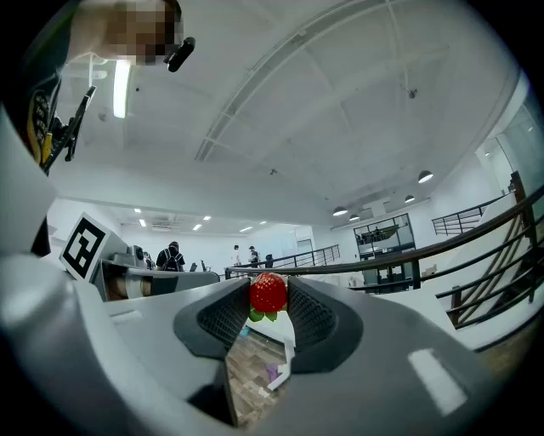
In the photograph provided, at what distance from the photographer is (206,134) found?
2.086m

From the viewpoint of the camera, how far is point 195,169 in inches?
100.69

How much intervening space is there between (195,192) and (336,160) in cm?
409.3

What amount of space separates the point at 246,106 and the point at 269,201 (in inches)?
104.19

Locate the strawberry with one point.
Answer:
(268, 293)

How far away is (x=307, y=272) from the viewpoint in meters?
1.278

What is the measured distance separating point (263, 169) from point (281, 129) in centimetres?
133.8

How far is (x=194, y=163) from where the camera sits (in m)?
2.555

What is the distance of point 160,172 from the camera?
203.5cm

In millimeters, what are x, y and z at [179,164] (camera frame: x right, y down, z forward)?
(-1963, -1096, 2328)

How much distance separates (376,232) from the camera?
6.642 meters

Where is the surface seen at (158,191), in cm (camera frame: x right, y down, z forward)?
(-216.6, -47.1, 199.1)

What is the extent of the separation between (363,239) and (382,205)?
279.0 cm

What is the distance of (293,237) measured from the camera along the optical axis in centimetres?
671.9

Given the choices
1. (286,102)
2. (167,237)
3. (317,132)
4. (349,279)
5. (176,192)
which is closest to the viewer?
(286,102)

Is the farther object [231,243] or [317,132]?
[231,243]

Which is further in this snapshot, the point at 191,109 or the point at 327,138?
the point at 327,138

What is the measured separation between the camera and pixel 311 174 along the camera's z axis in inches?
169.49
